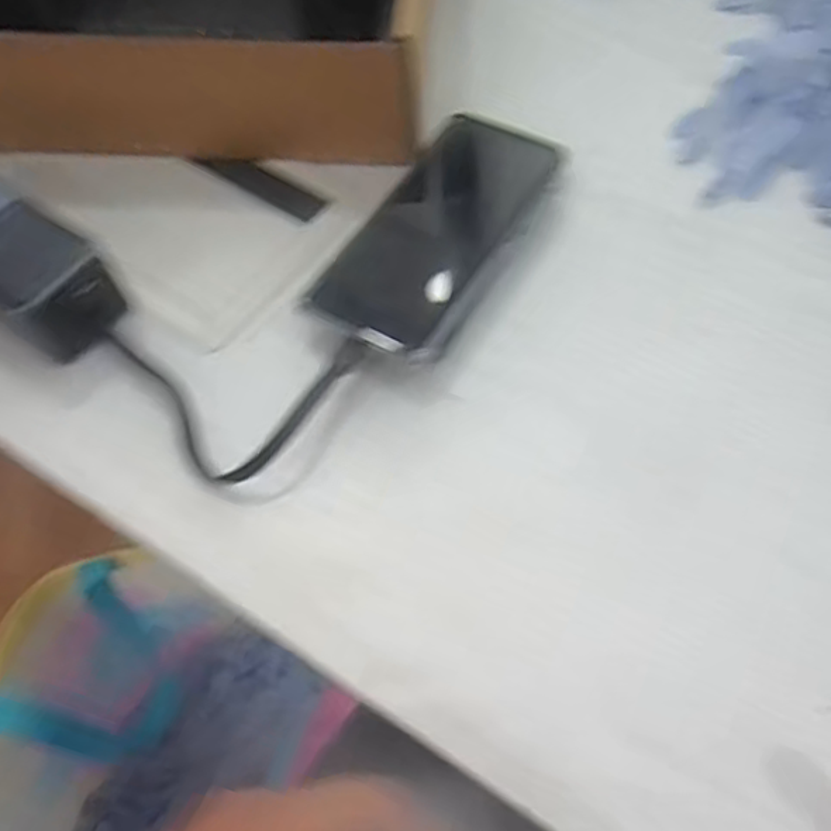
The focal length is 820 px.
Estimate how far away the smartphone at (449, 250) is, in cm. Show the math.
Edge pixels: (516, 130), (361, 339)
Real span parallel to the image plane ≈ 14.3 cm
Span in pixels = √((516 − 361)² + (339 − 130)²) = 260 px
Depth = focal length × real span / span in pixels = 820 × 14.3 / 260 = 45.1 cm
